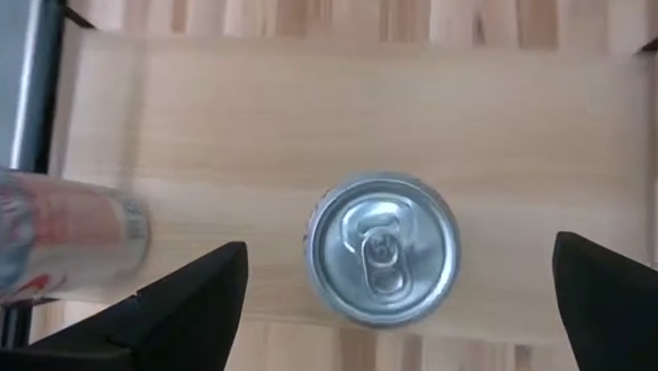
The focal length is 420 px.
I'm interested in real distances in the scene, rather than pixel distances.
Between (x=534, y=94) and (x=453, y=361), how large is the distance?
0.657 ft

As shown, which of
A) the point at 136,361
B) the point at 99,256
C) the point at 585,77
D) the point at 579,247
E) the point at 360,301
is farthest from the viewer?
the point at 585,77

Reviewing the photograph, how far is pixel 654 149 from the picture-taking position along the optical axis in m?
0.276

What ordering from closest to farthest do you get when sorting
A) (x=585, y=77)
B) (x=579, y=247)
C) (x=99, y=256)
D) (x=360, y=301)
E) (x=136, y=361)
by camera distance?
(x=136, y=361), (x=579, y=247), (x=360, y=301), (x=99, y=256), (x=585, y=77)

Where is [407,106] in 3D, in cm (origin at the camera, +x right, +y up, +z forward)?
(5.5, 5.5, 29.5)

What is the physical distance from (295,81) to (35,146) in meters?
0.189

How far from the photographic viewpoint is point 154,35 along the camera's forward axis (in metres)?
0.316

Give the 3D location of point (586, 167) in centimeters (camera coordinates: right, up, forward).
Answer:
(17.4, 1.2, 27.9)

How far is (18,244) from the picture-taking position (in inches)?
7.37

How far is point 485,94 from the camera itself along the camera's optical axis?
0.292 meters

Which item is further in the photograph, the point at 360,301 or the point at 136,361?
the point at 360,301

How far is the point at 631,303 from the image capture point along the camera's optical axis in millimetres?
75

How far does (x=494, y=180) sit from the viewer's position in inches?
11.15

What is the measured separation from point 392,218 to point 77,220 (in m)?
0.164

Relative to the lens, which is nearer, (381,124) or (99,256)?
(99,256)

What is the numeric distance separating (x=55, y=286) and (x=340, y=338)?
0.191 meters

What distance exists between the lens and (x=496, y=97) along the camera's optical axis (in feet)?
0.954

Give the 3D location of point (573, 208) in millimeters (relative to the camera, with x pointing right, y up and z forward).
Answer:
(163, -15, 276)

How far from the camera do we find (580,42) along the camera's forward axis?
0.323 metres

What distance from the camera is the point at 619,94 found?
0.930 ft

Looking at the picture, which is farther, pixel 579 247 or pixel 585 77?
pixel 585 77

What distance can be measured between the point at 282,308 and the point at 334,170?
10.0 centimetres

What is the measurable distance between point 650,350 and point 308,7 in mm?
341
